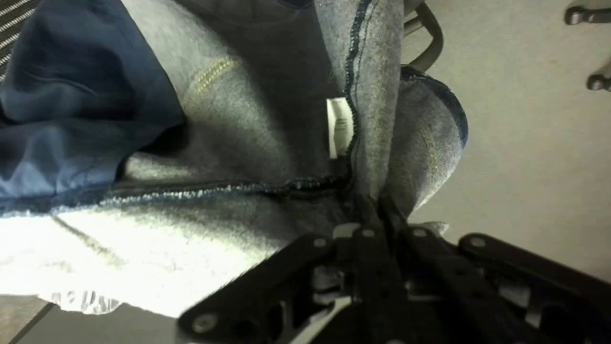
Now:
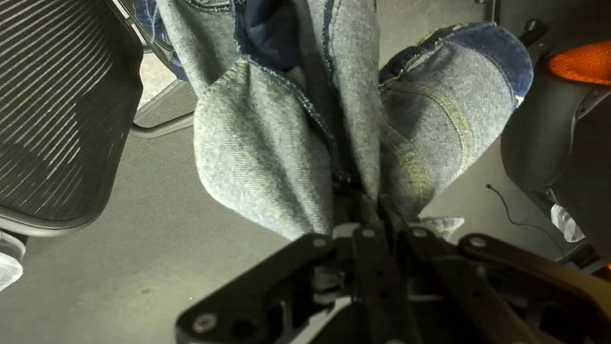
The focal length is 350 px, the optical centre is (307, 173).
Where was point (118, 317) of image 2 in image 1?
hidden
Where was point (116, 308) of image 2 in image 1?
hidden
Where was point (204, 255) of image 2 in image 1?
hidden
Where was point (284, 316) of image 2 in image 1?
on the gripper
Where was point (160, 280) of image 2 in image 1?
hidden
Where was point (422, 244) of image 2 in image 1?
on the gripper
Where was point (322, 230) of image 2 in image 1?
moved
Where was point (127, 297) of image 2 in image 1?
hidden
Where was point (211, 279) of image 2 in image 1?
hidden
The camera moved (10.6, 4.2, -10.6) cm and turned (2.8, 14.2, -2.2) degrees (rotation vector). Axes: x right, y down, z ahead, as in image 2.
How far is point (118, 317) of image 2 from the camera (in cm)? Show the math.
In image 1: hidden, so can't triangulate
Depth ≈ 206.3 cm
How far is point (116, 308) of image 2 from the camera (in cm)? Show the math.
In image 1: hidden, so can't triangulate
Depth ≈ 202.1 cm
